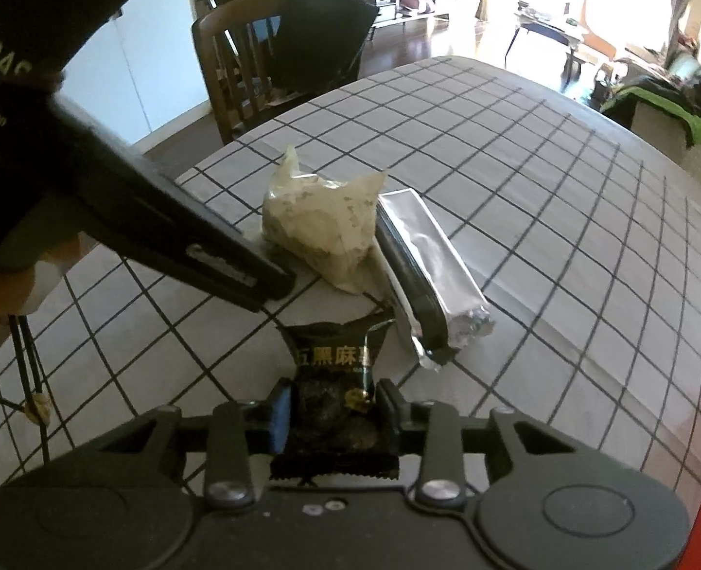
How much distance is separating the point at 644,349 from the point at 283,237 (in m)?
0.254

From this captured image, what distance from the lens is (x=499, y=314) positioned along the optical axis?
204 millimetres

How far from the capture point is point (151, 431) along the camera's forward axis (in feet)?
0.238

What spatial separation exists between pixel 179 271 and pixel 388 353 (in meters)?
0.123

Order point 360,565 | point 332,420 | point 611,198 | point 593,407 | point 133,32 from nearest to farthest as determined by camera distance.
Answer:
point 360,565, point 332,420, point 593,407, point 611,198, point 133,32

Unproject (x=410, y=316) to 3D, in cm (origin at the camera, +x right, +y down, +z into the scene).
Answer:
(3.1, 1.6, 18.5)

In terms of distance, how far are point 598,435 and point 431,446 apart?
16.1cm

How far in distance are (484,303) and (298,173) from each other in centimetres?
12.8

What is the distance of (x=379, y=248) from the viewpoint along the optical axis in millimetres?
205

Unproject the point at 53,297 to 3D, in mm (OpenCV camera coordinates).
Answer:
(-224, 7, 205)

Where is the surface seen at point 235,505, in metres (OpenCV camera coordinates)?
(-0.019, 0.036, 0.050)

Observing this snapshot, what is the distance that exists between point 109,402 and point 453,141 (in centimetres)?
34.0

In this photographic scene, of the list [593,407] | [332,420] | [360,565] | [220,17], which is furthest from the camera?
[220,17]

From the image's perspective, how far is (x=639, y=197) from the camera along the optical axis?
0.938 feet

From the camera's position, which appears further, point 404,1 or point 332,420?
point 404,1

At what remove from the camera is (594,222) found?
10.08 inches

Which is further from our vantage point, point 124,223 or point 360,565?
point 124,223

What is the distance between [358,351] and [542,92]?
1.628 ft

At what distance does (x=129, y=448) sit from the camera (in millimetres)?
66

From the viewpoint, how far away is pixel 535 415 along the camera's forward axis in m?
0.168

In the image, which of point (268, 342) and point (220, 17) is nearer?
point (268, 342)

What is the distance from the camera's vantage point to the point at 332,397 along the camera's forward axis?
0.127m

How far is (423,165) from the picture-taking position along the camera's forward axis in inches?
11.26
